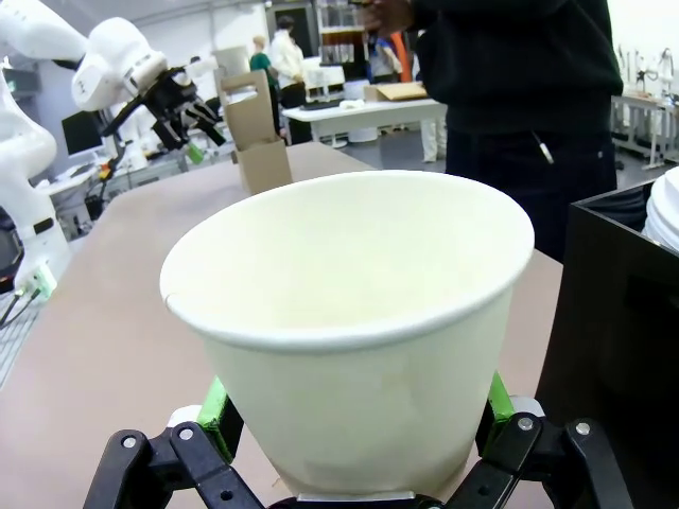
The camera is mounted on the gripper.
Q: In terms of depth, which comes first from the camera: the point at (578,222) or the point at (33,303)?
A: the point at (578,222)
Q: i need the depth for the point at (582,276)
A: 143 millimeters
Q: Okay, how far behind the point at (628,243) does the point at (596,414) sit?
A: 31 millimeters
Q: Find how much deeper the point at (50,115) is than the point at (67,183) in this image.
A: 2539 millimeters
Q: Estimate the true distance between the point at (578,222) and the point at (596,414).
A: 92 millimeters
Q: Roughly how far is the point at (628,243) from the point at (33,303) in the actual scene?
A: 1040 millimeters
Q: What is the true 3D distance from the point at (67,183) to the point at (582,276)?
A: 2656 millimeters
